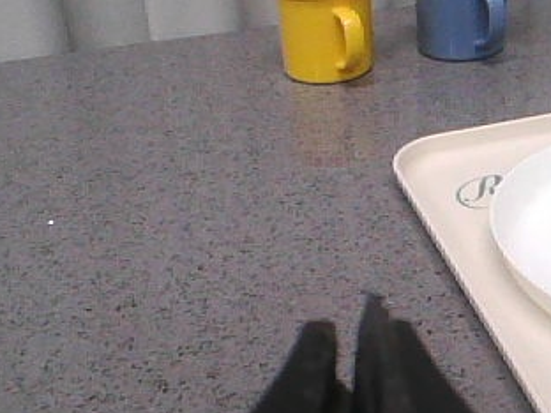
The 3D distance between point (196, 78) and point (528, 256) comes to 346mm.
In camera coordinates, point (528, 256) has a depth of 401mm.
Measured from the camera, point (382, 119) is 567mm away.
The depth of point (196, 78) is 671mm.
From where the picture was taken, point (71, 339) is about 400mm away.
From where the picture was taken, point (505, 184) is about 431mm away.
Point (36, 41) appears at a camera distance of 737mm.
The real-world distance between point (36, 41) and point (382, 119) is approximately 325mm.
